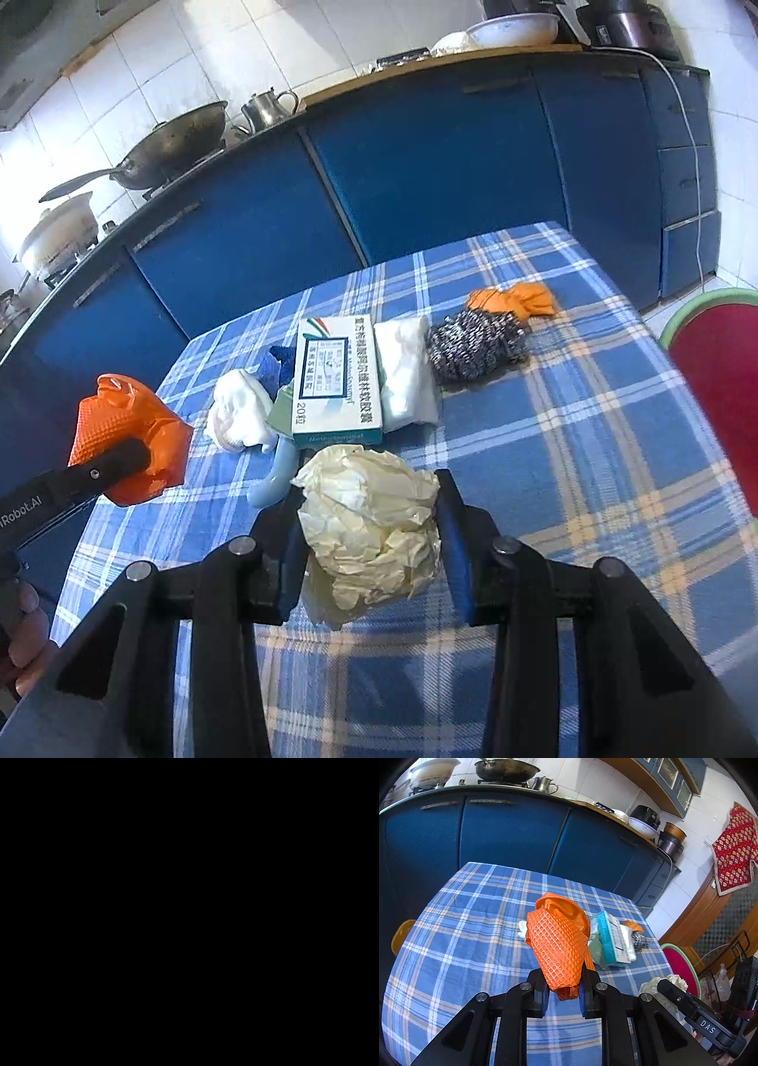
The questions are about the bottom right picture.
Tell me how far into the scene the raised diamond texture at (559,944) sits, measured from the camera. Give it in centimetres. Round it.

9 cm

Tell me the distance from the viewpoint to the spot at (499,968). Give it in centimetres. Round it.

18 cm

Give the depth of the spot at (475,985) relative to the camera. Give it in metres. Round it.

0.15 m

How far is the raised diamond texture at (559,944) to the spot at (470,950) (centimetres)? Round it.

16 cm

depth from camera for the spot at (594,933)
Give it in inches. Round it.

9 in

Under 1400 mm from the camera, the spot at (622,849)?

Yep

